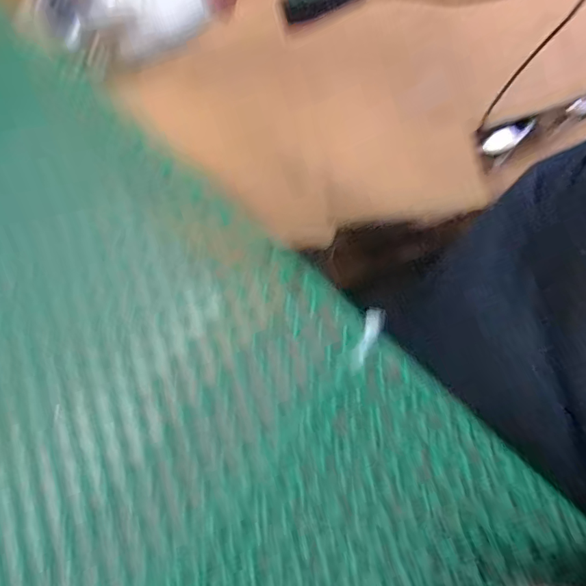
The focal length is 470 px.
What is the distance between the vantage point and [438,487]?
0.21 metres

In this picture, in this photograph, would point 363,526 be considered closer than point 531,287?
Yes

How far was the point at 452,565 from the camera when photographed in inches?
7.81

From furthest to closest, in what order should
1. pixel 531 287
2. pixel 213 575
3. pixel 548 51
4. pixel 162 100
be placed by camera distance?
pixel 162 100, pixel 548 51, pixel 531 287, pixel 213 575

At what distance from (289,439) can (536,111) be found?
614mm

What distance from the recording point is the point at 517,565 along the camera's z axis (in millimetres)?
198

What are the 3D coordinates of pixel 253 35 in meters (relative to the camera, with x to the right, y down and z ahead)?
(-0.053, -0.349, 0.634)

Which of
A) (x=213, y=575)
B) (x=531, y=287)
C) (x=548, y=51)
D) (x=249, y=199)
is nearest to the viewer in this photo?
(x=213, y=575)

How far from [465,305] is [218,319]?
0.26 metres

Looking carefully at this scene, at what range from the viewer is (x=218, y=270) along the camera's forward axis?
23.2 centimetres

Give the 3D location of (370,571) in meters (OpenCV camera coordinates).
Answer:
(0.033, 0.118, 0.198)

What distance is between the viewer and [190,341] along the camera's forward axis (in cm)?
22.4

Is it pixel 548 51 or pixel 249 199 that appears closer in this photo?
pixel 548 51

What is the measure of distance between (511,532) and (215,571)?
12.8cm

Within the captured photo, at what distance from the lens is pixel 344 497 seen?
0.20 meters

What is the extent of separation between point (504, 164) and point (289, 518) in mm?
678

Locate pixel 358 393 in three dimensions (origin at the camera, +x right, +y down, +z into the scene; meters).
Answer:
(0.030, 0.046, 0.214)

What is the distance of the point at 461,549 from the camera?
200 mm

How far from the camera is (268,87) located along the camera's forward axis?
0.69m

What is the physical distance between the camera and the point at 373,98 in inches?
29.21

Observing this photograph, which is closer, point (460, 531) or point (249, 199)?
point (460, 531)

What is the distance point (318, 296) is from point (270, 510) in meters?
0.10

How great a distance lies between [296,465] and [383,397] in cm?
5.0
